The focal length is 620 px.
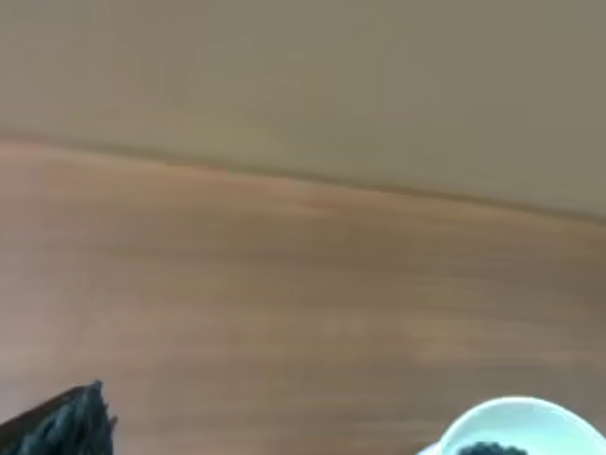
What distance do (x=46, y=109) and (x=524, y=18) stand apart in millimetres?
375

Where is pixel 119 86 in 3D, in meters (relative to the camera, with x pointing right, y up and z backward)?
(-0.136, 0.107, -0.498)

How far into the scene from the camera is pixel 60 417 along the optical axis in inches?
3.59

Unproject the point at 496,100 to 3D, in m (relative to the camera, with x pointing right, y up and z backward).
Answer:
(0.169, 0.111, -0.519)

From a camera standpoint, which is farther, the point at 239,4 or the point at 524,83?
the point at 524,83

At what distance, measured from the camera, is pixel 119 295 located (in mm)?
499

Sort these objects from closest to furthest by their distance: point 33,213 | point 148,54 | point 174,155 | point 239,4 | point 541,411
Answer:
point 541,411
point 239,4
point 148,54
point 33,213
point 174,155

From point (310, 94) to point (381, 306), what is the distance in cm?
19.3

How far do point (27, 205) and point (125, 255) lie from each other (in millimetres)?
83

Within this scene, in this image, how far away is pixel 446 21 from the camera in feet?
1.471

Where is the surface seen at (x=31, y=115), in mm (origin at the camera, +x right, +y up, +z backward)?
(-206, 88, -521)

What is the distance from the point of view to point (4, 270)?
48.9 centimetres

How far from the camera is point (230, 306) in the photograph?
0.515m

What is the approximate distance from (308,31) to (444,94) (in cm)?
13.1

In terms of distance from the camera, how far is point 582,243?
65.9 centimetres

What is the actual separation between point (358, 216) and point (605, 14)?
283mm

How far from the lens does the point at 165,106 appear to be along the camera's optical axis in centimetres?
51.6

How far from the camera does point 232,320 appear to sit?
0.509m

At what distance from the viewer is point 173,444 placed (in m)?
0.447

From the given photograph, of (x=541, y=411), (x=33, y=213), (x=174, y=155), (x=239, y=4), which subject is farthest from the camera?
(x=174, y=155)

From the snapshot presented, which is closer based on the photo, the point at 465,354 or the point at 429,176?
the point at 465,354

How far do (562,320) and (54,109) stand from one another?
49.2cm

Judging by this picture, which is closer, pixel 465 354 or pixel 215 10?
pixel 215 10
